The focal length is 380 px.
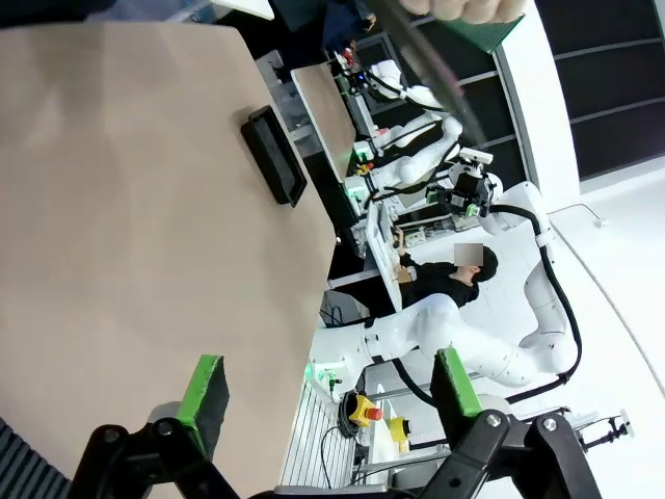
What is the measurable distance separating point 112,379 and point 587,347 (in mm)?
3307

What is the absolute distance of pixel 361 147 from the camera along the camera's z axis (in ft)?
8.607

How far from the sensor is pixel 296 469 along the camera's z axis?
2.425ft

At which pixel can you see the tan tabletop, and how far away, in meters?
[126, 208], 0.338 meters

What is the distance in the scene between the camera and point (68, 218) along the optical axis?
0.875 feet

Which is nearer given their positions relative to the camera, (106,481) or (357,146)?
(106,481)

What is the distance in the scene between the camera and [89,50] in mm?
314

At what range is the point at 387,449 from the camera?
1184 mm

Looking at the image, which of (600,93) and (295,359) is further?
(600,93)

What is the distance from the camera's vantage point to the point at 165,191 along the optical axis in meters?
0.406

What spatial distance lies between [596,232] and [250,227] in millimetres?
4316

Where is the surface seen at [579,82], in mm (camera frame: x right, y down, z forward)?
(3056, -2132, 3604)

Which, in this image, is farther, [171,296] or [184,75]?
[184,75]

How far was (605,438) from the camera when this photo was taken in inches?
21.89

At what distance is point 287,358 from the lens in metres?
0.566

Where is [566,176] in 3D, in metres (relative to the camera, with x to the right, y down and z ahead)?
(3.061, -1.030, 4.186)

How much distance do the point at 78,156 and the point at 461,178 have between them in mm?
798

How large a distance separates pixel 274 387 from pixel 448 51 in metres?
4.627

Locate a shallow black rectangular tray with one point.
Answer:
(274, 156)
